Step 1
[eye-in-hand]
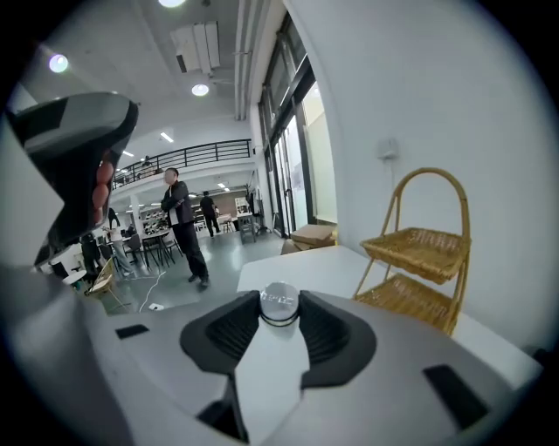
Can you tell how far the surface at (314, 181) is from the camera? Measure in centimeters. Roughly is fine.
174 cm.

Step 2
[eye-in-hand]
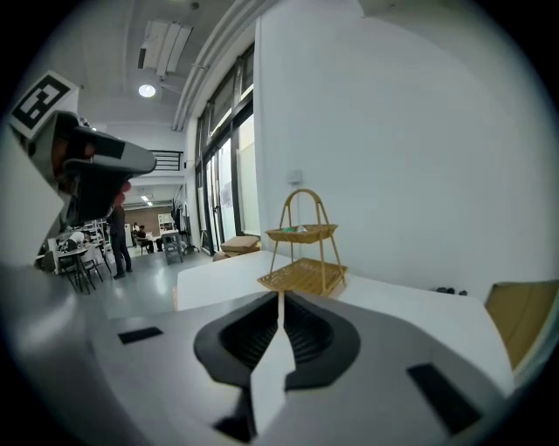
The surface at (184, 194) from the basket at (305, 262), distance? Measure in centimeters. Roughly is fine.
495 cm.

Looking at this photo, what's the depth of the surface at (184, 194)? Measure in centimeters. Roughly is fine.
392 cm.

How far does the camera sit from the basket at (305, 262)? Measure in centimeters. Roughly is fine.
57 cm.

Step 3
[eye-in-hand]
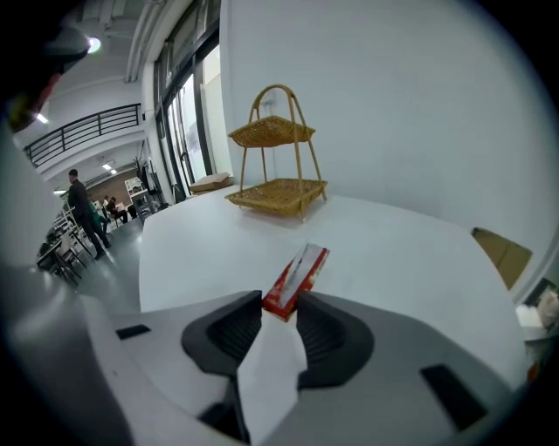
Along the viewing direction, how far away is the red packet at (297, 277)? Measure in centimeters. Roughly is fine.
11 cm.

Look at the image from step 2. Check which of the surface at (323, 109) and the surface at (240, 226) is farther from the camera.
The surface at (240, 226).

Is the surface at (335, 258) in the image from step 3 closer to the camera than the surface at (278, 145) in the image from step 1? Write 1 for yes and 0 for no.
1

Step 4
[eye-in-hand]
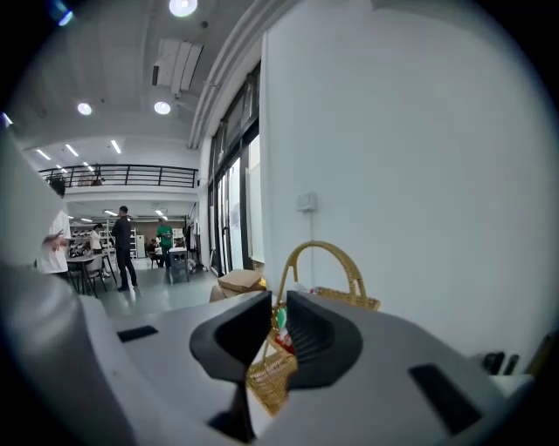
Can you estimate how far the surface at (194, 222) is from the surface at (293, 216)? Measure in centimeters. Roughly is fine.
396 cm.

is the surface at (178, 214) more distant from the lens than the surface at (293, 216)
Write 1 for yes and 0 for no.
1

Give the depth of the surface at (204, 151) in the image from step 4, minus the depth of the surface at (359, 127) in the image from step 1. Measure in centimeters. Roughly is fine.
341 cm.

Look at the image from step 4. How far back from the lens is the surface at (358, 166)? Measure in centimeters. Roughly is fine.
43 cm.

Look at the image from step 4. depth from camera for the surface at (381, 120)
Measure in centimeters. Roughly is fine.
33 cm.

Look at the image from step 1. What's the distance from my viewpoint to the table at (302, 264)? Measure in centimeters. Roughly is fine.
62 cm.

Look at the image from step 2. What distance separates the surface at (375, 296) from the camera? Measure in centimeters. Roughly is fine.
34 cm.

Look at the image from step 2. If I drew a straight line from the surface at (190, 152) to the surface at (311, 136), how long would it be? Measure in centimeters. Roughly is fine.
466 cm.

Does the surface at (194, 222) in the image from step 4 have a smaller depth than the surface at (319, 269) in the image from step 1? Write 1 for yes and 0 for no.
0

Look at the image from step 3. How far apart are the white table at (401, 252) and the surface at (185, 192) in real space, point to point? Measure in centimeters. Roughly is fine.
356 cm.

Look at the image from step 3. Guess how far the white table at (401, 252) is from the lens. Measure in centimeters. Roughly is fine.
19 cm.

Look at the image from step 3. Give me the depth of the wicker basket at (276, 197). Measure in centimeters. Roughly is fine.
41 cm.

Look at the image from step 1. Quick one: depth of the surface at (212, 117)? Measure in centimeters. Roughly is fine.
420 cm.

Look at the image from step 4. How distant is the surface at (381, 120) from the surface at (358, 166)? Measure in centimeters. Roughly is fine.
21 cm.

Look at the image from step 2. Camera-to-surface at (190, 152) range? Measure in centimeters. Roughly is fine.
355 cm.

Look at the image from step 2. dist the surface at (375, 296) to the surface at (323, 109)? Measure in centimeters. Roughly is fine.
94 cm.

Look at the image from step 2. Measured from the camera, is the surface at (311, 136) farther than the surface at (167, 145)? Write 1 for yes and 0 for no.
0

